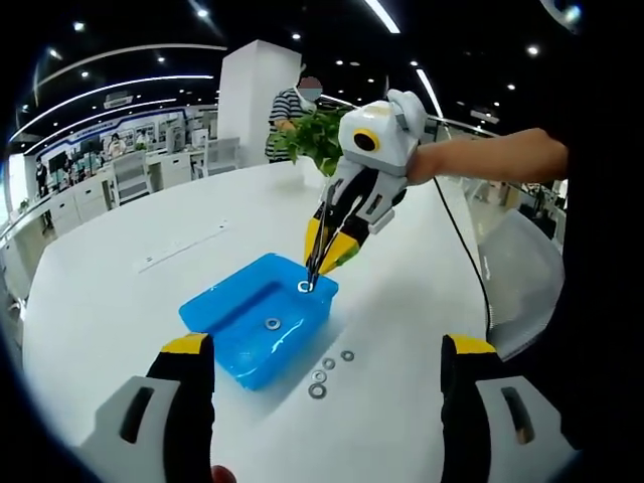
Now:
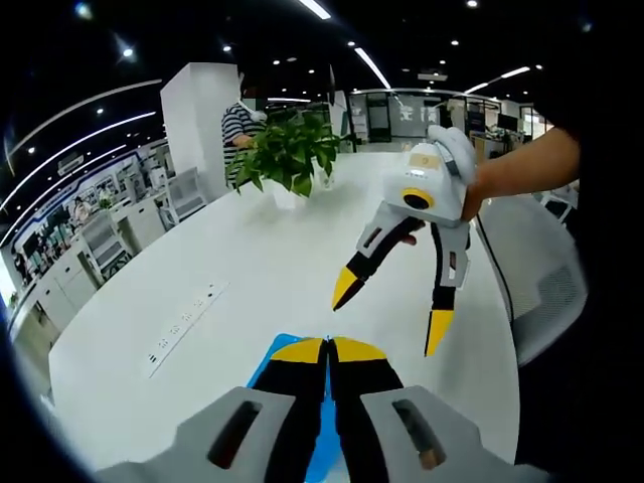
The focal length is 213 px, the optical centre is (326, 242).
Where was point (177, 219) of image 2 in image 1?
[206, 176]
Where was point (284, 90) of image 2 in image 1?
[340, 91]
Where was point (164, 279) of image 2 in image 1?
[183, 210]
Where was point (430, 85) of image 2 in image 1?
[481, 124]
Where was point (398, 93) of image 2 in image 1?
[449, 124]
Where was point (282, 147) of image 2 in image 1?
[322, 130]
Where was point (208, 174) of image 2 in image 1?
[249, 149]
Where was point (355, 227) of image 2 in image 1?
hidden
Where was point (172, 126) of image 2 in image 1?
[225, 95]
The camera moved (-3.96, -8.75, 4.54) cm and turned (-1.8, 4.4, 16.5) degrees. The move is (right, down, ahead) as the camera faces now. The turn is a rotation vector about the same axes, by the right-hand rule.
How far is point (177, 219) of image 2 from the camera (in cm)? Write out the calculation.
Match in image 1: (206, 176)
Lens distortion: too large to triangulate
Estimated depth ≈ 193.7 cm
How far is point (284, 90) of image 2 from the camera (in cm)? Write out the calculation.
Match in image 1: (340, 91)
Lens distortion: too large to triangulate
Estimated depth ≈ 418.9 cm
